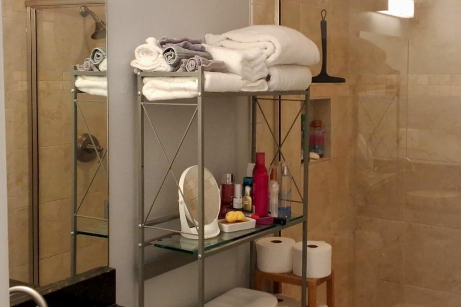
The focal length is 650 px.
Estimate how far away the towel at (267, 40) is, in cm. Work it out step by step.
Edge pixels: (205, 42), (316, 45)
Physical span ≈ 37.4 cm
Span in pixels = √((316 - 205)² + (45 - 42)²) = 111 px
Distance = focal length · physical span / span in pixels = 650 · 37.4 / 111 = 219.0 cm
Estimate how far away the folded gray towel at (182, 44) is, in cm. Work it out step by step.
Edge pixels: (158, 42), (203, 46)
Physical span ≈ 13.9 cm
Span in pixels = √((203 - 158)² + (46 - 42)²) = 45 px
Distance = focal length · physical span / span in pixels = 650 · 13.9 / 45 = 200.8 cm
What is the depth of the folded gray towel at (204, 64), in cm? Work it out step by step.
Edge pixels: (176, 69), (226, 69)
Physical span ≈ 14.5 cm
Span in pixels = 226 - 176 = 50 px
Distance = focal length · physical span / span in pixels = 650 · 14.5 / 50 = 188.5 cm
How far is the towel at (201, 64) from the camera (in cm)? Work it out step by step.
Edge pixels: (176, 69), (226, 69)
Physical span ≈ 14.4 cm
Span in pixels = 226 - 176 = 50 px
Distance = focal length · physical span / span in pixels = 650 · 14.4 / 50 = 187.2 cm
